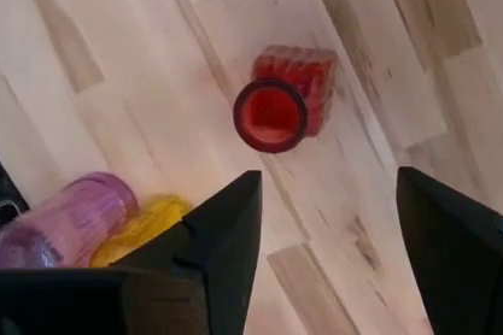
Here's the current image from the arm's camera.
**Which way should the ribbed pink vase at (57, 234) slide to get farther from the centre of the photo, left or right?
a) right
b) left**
b

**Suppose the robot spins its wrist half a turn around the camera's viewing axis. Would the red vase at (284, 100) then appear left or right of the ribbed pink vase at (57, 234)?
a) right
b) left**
b

